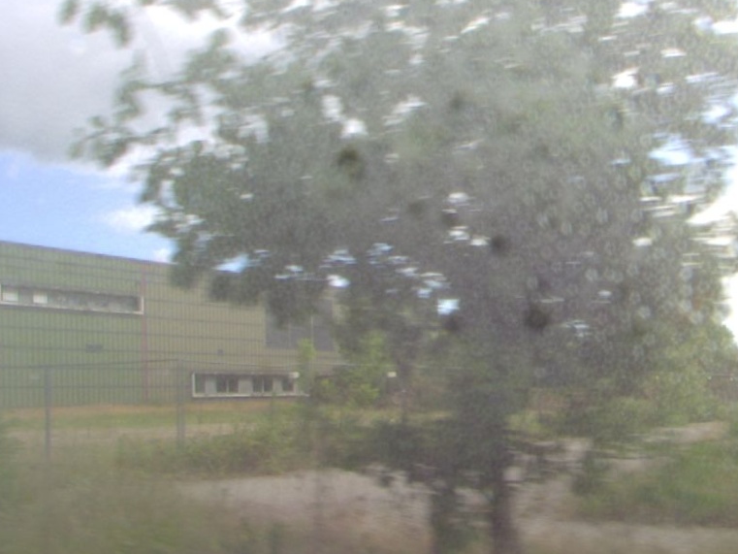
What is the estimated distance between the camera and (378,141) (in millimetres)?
3408

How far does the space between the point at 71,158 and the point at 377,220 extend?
1.20 m

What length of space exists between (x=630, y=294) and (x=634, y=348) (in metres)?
0.43

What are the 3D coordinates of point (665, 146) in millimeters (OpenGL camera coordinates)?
(1129, 476, -3607)

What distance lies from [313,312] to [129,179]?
5.77 ft

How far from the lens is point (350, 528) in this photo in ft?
27.1

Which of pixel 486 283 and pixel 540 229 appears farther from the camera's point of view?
pixel 486 283

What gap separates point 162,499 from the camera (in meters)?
8.36

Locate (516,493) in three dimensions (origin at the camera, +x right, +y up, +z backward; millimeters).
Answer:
(745, -1045, -4688)

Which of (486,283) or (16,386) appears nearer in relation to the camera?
(486,283)

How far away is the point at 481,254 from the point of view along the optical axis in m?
5.00

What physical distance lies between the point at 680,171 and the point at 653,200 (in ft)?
0.86

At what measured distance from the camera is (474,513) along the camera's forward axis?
15.4 feet

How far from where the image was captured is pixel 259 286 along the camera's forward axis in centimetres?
472

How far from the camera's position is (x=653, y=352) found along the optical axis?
454 cm

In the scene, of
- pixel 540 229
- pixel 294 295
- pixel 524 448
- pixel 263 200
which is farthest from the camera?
pixel 294 295

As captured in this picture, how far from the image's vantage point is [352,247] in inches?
176

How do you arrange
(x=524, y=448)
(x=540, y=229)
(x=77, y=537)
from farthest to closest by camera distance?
1. (x=77, y=537)
2. (x=524, y=448)
3. (x=540, y=229)

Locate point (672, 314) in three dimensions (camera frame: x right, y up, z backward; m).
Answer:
(1.35, -0.16, -4.12)

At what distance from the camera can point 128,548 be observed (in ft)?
20.7

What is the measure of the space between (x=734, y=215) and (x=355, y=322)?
2435mm

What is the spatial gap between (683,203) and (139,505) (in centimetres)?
528

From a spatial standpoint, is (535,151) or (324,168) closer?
(535,151)
